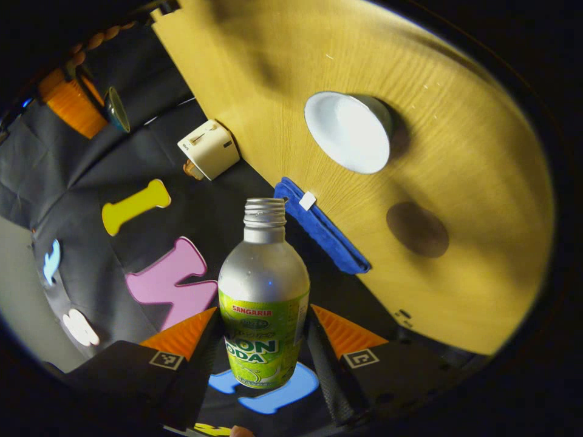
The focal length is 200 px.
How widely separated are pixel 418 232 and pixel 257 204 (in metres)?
0.208

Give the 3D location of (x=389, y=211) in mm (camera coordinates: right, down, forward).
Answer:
(131, -11, 237)

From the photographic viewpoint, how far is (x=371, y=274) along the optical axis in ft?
1.487

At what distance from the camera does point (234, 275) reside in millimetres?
98

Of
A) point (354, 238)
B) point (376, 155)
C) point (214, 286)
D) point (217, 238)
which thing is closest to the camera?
point (376, 155)

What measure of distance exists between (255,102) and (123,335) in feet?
2.810

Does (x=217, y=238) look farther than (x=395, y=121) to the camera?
Yes

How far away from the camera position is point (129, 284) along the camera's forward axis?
0.438 metres

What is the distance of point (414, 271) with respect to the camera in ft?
0.896

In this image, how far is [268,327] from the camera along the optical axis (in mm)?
91

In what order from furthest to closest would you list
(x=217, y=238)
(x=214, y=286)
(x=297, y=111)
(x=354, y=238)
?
1. (x=217, y=238)
2. (x=214, y=286)
3. (x=354, y=238)
4. (x=297, y=111)

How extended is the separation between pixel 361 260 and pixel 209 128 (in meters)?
0.614

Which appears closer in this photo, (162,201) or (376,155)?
(376,155)

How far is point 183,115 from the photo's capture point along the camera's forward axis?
2.391 feet

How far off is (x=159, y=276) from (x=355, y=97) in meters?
0.646

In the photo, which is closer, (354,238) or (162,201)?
(354,238)

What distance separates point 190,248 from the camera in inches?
21.00

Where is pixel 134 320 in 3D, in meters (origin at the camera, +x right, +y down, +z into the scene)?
(-0.492, 0.378, 0.392)

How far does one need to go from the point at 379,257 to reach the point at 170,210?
636 mm

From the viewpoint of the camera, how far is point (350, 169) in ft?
0.539

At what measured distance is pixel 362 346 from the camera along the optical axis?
0.244 ft

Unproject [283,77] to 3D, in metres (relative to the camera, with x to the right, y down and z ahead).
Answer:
(-0.001, -0.190, 0.174)

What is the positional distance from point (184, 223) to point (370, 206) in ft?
1.796
